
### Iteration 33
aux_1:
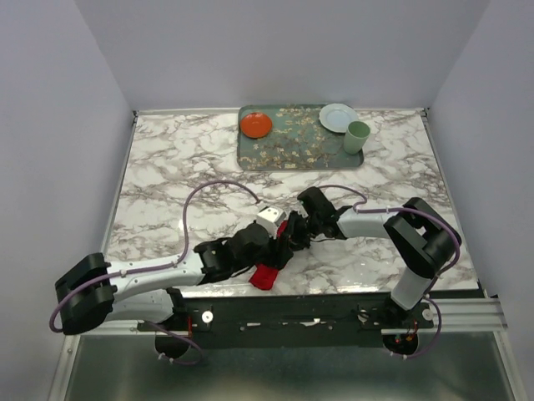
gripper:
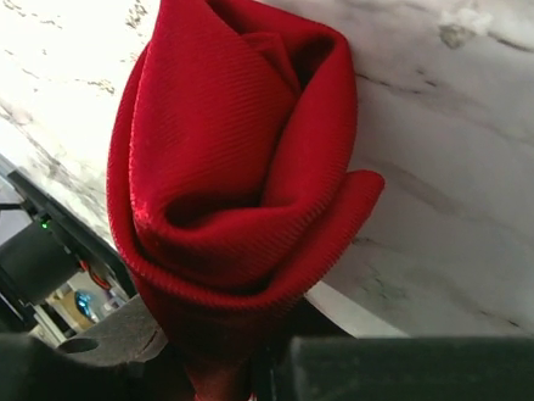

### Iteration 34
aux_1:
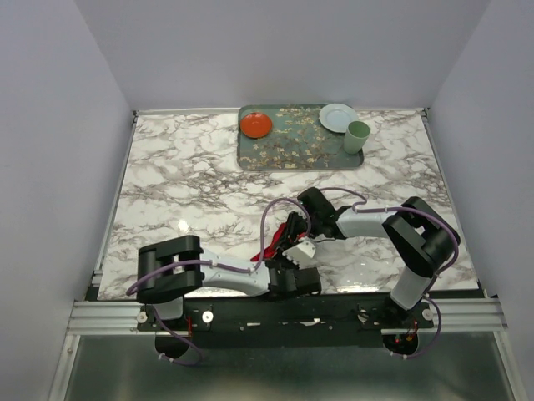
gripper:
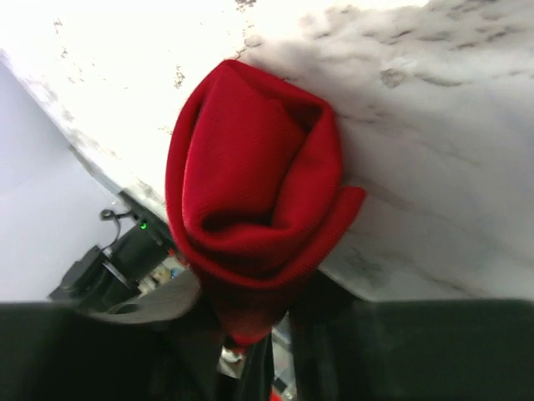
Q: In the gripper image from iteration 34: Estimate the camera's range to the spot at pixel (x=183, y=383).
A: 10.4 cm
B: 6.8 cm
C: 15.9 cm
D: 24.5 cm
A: B: 6.8 cm
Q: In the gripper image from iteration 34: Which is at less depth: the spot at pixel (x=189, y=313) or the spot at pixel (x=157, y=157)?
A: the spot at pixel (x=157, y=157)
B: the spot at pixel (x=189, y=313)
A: B: the spot at pixel (x=189, y=313)
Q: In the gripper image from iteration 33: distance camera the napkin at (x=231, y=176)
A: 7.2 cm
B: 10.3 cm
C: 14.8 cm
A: A: 7.2 cm
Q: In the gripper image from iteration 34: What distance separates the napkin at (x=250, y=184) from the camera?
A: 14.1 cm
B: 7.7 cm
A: B: 7.7 cm
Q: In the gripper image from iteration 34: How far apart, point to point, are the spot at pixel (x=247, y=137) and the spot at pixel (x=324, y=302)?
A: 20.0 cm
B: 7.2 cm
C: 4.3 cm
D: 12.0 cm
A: C: 4.3 cm
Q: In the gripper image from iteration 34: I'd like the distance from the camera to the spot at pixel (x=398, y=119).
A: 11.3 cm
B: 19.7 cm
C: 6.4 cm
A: C: 6.4 cm
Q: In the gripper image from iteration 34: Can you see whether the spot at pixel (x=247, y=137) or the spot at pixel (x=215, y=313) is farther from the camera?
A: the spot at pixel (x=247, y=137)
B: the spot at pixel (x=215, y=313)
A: B: the spot at pixel (x=215, y=313)
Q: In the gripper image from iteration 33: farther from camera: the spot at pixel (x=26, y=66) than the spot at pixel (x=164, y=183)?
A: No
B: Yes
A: B: Yes
